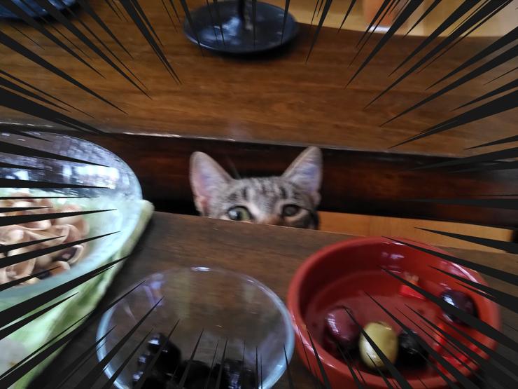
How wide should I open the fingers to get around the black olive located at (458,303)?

2.0 cm

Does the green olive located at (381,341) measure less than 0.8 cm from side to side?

Nope

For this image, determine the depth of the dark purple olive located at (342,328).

31.3 cm

